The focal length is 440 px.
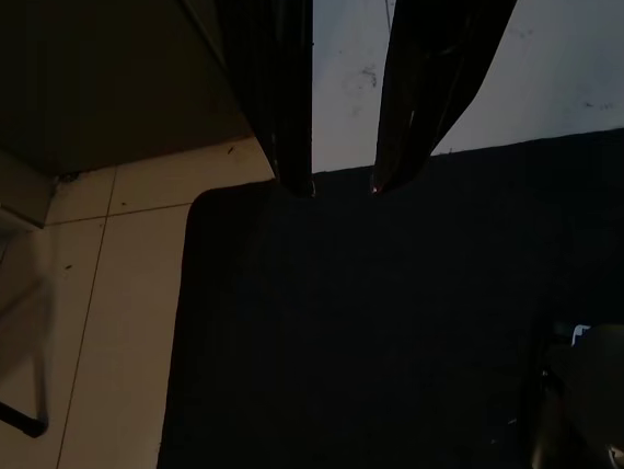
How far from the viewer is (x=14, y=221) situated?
0.901m

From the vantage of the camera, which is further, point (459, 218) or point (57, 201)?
point (57, 201)

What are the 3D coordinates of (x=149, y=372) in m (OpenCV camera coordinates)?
(-0.272, 0.230, 0.717)

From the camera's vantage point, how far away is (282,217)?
736mm

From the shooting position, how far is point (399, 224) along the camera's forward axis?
0.659 m

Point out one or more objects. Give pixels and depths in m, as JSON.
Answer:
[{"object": "black mat", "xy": [394, 333], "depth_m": 0.598}]

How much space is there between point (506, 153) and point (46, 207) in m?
0.930

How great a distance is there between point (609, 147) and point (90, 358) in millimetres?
899

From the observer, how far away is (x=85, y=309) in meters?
0.808

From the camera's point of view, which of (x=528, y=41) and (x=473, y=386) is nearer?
(x=473, y=386)

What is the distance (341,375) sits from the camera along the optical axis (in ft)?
1.966

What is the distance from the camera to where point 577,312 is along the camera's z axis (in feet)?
1.769

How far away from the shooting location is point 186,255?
30.59 inches

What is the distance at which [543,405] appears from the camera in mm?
505

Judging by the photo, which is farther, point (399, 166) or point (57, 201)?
point (57, 201)

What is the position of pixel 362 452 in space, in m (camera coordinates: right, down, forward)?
(0.066, 0.281, 0.555)

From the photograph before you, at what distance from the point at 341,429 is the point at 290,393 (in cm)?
8.5

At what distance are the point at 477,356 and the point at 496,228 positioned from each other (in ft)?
0.591
